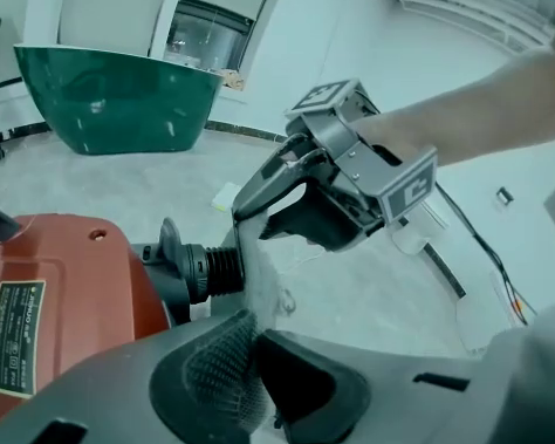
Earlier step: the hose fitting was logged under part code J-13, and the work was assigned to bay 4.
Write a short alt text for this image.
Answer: A hand wearing a grey and black gripper device reaches past a red machine with a black ribbed hose fitting, in a pale room with a green tub.
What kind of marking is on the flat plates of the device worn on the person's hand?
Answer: The plates carry square black-and-white marker patterns.
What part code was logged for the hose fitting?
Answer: J-13
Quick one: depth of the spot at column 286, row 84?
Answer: 66.6 in
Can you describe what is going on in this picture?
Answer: Seen from a gripper-mounted camera, an arm with a mechanical hand device reaches in beside a red machine, with a glossy green tub near a window behind.
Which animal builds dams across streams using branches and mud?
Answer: The beaver
